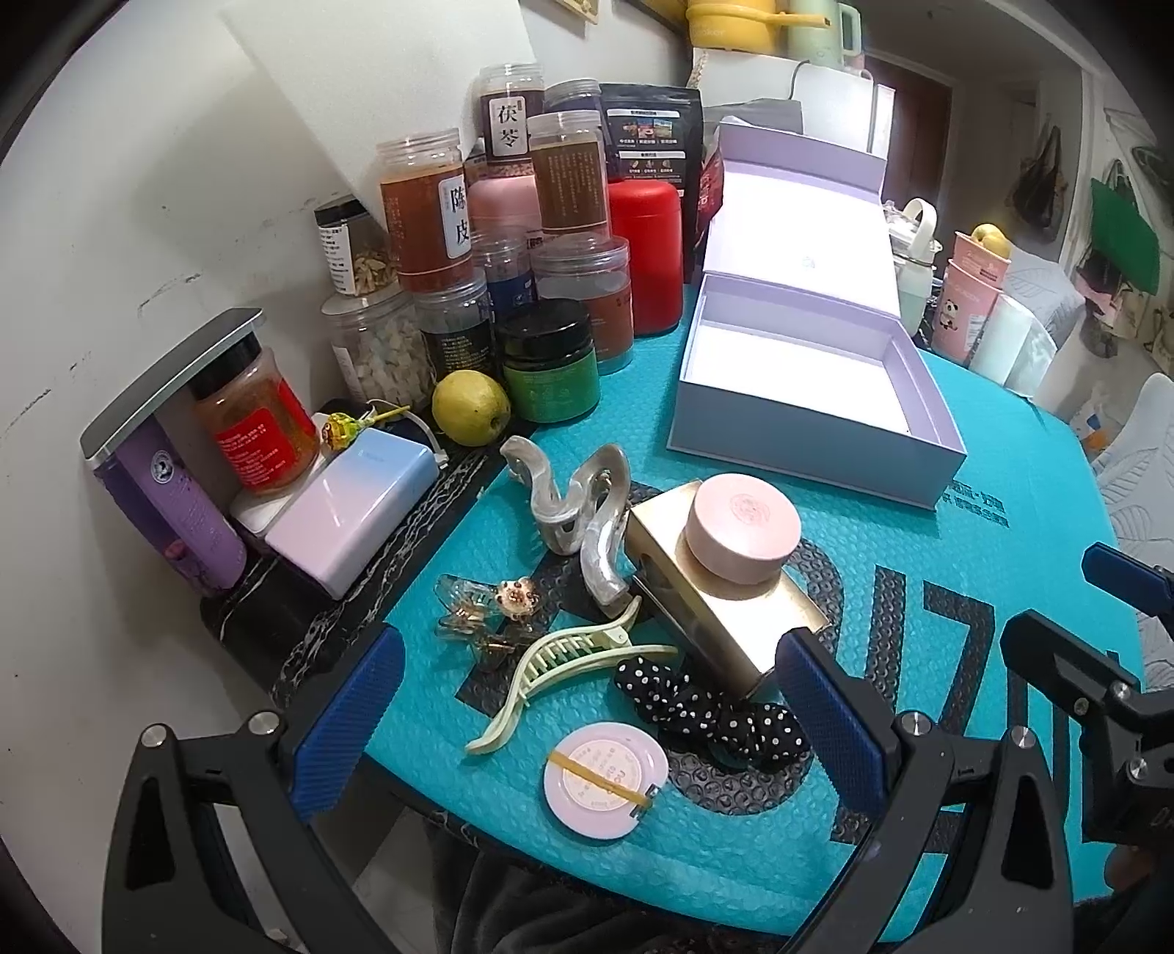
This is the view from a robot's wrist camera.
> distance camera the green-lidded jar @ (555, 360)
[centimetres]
30.2
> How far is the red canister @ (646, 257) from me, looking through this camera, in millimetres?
369
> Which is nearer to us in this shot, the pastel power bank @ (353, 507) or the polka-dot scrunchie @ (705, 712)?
polka-dot scrunchie
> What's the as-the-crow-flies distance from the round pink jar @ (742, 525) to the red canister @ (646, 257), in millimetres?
301
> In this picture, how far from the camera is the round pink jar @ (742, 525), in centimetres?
17.5
